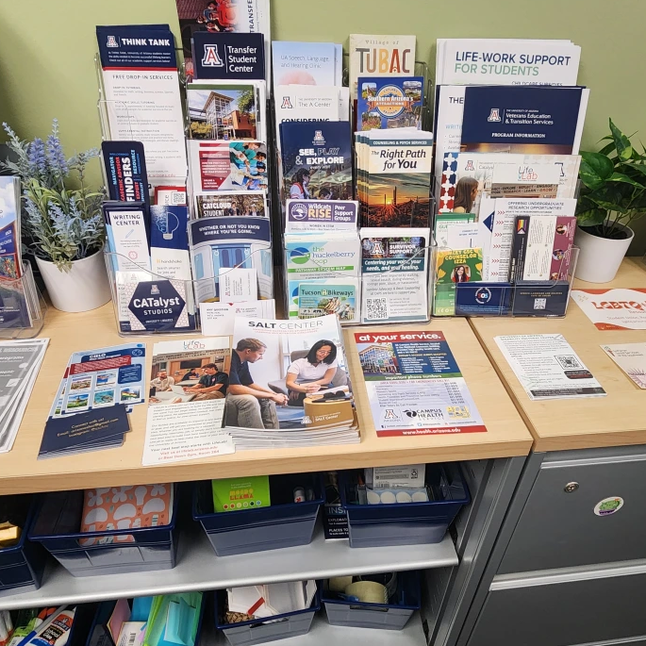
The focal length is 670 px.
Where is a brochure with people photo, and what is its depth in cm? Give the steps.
Pixel: (289, 384)
Opposite edges: (268, 319), (308, 444)
Size in the image = sqrt((308 - 268)^2 + (444 - 319)^2) = 131 px
Real size: about 17.1 cm
Distance = focal length * real size / size in the image = 670 * 17.1 / 131 = 87.5 cm
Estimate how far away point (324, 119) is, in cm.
102.1
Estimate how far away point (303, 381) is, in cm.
88.0
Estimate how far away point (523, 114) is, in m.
1.040
